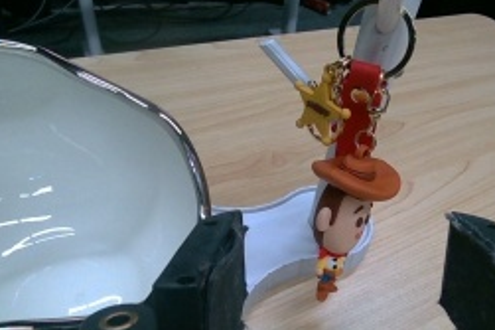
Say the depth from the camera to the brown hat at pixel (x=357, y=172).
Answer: 17.9 cm
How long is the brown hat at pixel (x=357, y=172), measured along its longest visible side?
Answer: 3.1 cm
